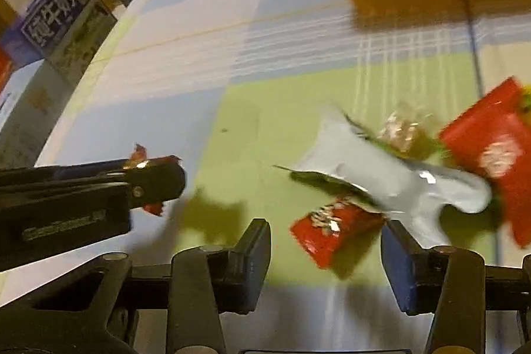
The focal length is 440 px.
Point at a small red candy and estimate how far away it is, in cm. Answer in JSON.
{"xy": [335, 228], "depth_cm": 20.1}
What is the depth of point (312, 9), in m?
0.351
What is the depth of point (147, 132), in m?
0.323
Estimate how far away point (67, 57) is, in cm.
78.1
